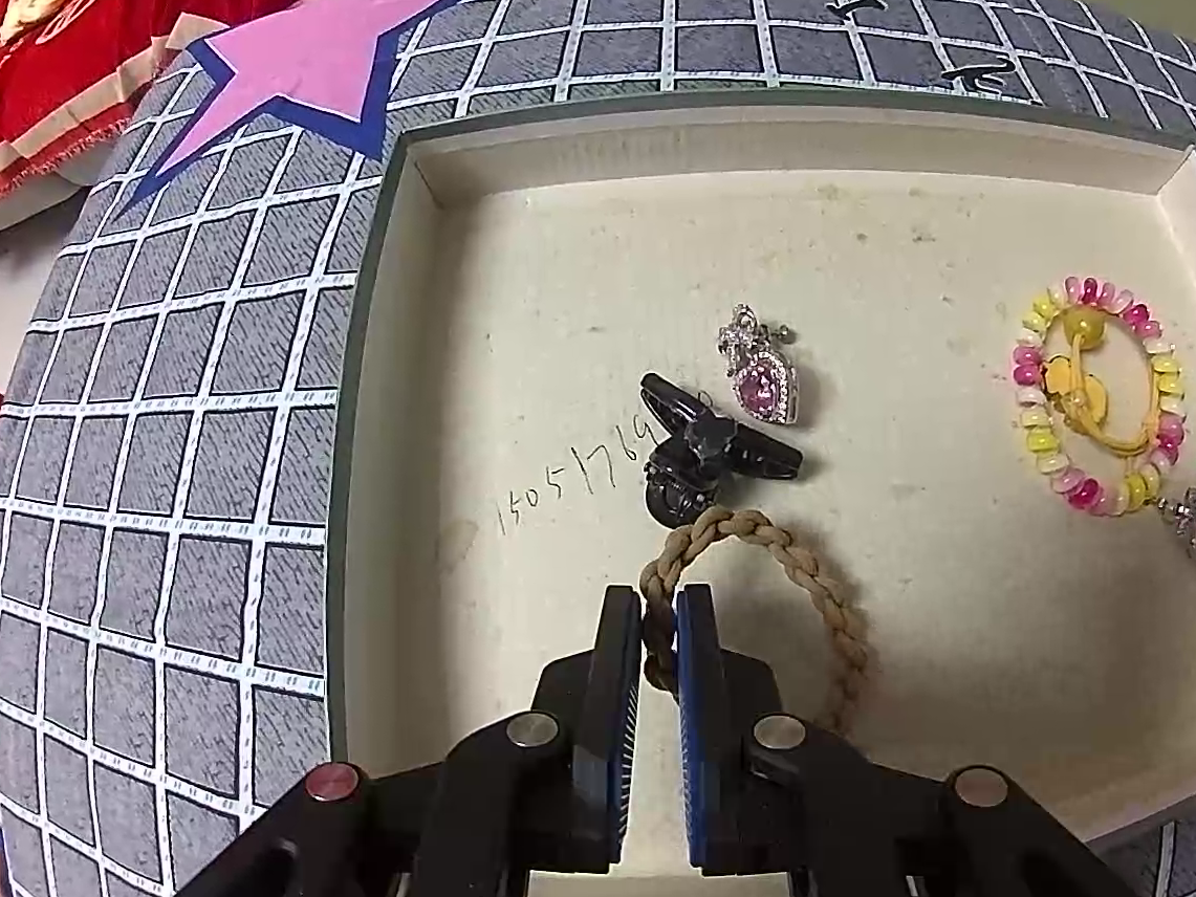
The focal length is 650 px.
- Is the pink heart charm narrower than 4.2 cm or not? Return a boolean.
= true
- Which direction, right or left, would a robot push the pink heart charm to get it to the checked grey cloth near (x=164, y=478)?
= left
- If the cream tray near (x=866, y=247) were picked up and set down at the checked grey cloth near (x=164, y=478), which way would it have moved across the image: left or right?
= left
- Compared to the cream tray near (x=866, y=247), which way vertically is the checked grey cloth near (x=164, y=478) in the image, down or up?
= down
